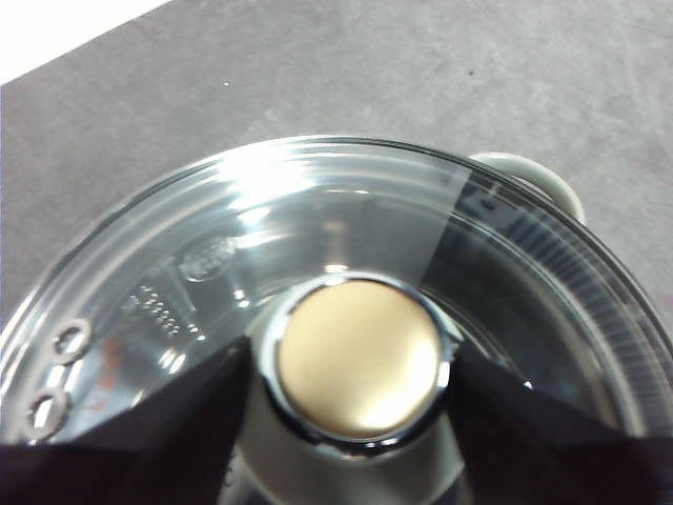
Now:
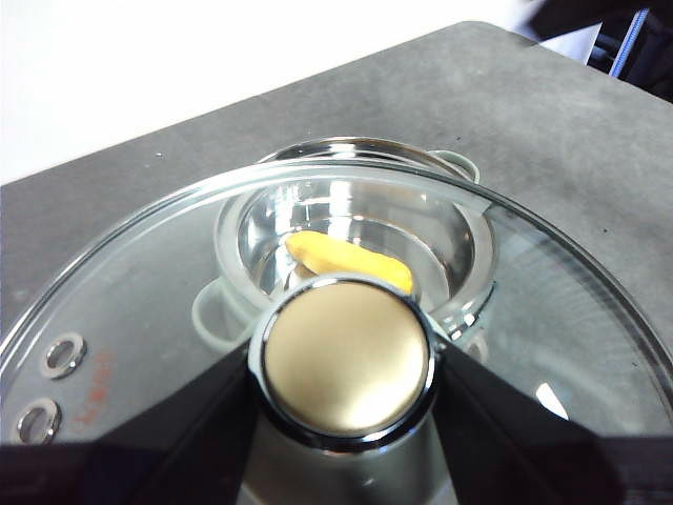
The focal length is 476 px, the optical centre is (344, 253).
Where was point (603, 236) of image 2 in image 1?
out of view
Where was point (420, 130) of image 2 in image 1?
[408, 64]
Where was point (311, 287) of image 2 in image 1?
moved
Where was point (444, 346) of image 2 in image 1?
on the gripper
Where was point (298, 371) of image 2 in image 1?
moved
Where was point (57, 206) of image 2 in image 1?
out of view
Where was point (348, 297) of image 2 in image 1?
moved
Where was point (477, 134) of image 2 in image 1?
[499, 61]
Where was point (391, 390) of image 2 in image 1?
moved
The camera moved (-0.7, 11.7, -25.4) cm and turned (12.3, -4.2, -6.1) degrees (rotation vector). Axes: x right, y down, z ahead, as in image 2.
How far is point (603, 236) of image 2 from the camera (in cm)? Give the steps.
In image 1: out of view, so can't triangulate
Estimated depth: about 58.6 cm
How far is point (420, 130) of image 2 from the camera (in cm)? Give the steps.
In image 1: (408, 64)
Lens distortion: small
Corrected for the turn = (408, 64) rotated by (-12.3, 4.2, 6.1) degrees = (453, 182)
Shift in y = 182 - 130 = 52 px
Pixels from centre = 182 - 253 = -71 px
Depth = (focal length * move down - pixels from centre * move ahead) / shift = (476 * 11.7 - (-71) * (-25.4)) / 52 = (5569.2 - 1803.4) / 52 = 3765.8 / 52 = 72.4 cm
